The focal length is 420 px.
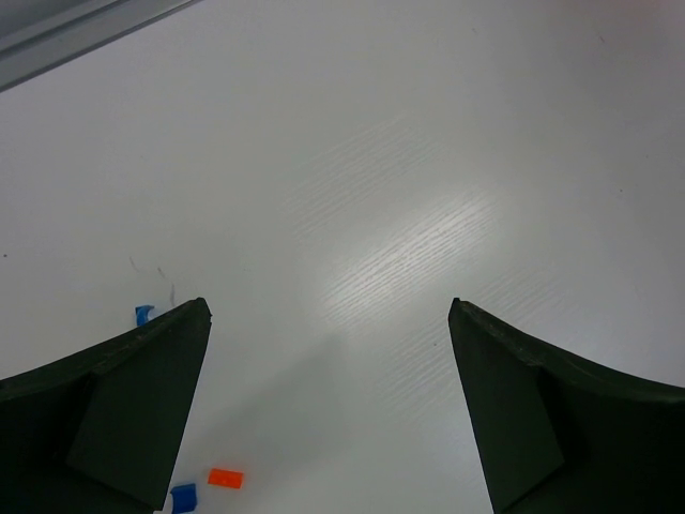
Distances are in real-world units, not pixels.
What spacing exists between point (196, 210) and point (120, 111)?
0.105 metres

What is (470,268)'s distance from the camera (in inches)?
14.11

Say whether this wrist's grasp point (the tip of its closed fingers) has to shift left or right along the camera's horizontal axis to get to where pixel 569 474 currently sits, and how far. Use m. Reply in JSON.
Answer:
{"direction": "right", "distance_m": 0.046}

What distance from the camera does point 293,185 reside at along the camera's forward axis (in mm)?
351

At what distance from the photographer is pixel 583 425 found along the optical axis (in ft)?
0.223

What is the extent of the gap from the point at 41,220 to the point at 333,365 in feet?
0.833

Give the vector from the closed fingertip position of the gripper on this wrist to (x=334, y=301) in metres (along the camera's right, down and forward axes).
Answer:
(-0.003, 0.017, 0.190)

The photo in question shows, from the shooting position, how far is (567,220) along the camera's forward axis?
0.377m

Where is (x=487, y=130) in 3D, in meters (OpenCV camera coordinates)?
(0.129, -0.117, 0.382)

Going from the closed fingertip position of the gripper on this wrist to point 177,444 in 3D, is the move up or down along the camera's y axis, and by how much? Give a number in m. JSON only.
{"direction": "down", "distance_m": 0.037}

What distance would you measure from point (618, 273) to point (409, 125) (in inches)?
9.06

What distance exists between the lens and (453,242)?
1.182ft

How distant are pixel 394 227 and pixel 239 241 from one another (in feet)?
0.423

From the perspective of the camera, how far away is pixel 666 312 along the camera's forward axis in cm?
37.4

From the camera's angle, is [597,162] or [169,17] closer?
[169,17]

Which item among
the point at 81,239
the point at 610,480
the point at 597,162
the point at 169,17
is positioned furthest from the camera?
the point at 597,162

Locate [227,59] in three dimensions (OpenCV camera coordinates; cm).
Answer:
(-10.4, -17.2, 36.3)

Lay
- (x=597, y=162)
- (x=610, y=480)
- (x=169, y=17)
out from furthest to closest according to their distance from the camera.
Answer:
(x=597, y=162), (x=169, y=17), (x=610, y=480)

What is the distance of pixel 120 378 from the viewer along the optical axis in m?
0.092

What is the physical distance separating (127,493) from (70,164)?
31.9 centimetres

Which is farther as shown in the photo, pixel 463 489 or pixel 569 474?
pixel 463 489

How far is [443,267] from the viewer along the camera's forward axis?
35.6cm

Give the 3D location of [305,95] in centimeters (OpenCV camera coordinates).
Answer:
(-3.6, -14.2, 36.6)

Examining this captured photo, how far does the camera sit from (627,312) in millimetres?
369

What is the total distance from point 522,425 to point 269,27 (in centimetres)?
38.7

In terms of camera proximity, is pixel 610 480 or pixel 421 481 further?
pixel 421 481

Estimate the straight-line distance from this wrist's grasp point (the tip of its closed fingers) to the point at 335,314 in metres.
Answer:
0.191
